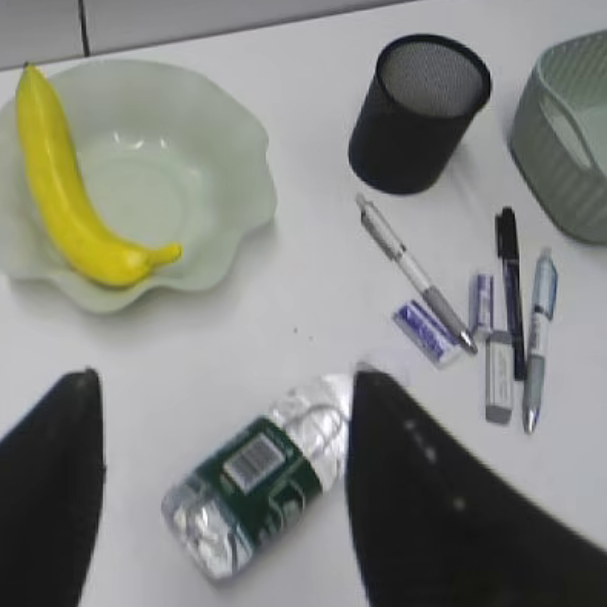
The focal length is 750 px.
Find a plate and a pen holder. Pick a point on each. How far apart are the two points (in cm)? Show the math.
Plate: pixel (232, 212), depth ≈ 55.3 cm
Pen holder: pixel (420, 114), depth ≈ 51.9 cm
Offset in the image plane ≈ 14.4 cm
Depth offset = 55.3 - 51.9 = 3.4 cm
Distance = √(offset in the image plane² + depth offset²) = √(14.4² + 3.4²) = 14.8 cm
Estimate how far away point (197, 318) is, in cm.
53.4
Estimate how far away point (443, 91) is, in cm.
54.5
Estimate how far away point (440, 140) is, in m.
0.535
